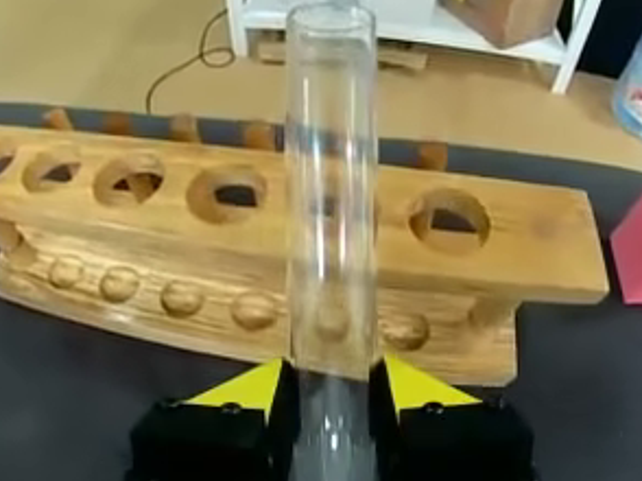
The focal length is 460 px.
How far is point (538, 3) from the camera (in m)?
1.27
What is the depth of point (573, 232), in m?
0.12
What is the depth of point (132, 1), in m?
1.82
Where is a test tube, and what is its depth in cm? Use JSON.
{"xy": [330, 215], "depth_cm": 9.5}
